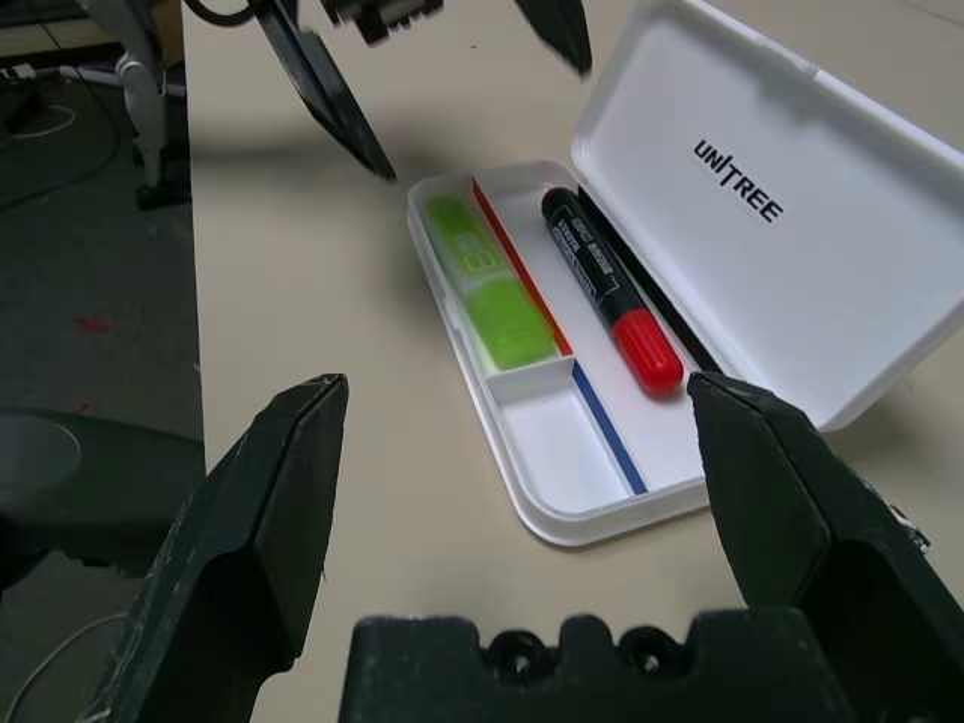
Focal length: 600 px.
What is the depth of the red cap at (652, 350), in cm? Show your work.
Physical size ≈ 1.7 cm
Edges: (628, 365), (667, 342)
Size in the image = √((667 − 628)² + (365 − 342)²) = 45 px
Depth = focal length × physical size ÷ size in the image = 600 × 1.7 ÷ 45 = 22.7 cm
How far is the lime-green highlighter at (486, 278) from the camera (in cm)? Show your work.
Physical size ≈ 2.5 cm
Edges: (459, 296), (509, 265)
Size in the image = √((509 − 459)² + (296 − 265)²) = 59 px
Depth = focal length × physical size ÷ size in the image = 600 × 2.5 ÷ 59 = 25.4 cm
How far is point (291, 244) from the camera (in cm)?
28.7
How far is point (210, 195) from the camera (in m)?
0.318
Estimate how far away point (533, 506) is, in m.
0.182
